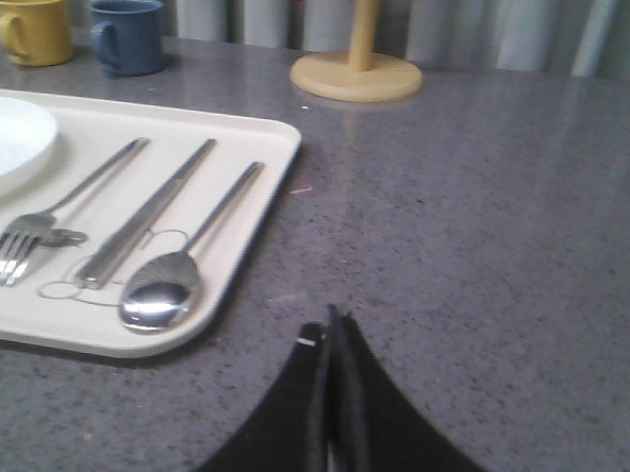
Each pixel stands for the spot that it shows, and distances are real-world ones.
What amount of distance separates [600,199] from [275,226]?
0.786 feet

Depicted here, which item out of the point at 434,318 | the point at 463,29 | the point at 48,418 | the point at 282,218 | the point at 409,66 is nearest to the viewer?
the point at 48,418

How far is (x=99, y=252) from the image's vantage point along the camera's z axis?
298mm

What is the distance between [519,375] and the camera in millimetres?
242

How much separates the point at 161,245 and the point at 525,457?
0.715ft

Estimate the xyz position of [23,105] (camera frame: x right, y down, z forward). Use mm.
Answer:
(-233, -104, 422)

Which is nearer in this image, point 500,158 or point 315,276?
point 315,276

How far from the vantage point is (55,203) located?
1.130 feet

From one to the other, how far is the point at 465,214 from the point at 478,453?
0.183 meters

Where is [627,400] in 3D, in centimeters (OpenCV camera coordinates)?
(13.7, 7.2, 23.3)

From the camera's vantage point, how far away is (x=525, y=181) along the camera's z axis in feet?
1.316

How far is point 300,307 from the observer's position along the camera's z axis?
273 mm

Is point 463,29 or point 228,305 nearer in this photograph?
point 228,305

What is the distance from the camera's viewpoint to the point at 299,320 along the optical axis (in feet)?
0.871

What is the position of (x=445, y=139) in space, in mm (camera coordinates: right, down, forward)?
(115, -85, 460)

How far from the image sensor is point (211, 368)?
0.783 ft

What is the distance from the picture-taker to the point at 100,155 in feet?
1.317

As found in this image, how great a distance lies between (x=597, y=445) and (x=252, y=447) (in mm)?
196

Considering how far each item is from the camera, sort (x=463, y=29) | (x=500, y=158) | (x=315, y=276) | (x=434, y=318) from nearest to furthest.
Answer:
(x=434, y=318), (x=315, y=276), (x=500, y=158), (x=463, y=29)

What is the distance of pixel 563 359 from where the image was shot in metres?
0.251

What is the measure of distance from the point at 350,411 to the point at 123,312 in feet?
0.678

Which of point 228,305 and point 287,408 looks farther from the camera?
point 228,305

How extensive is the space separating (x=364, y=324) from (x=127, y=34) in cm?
43.4
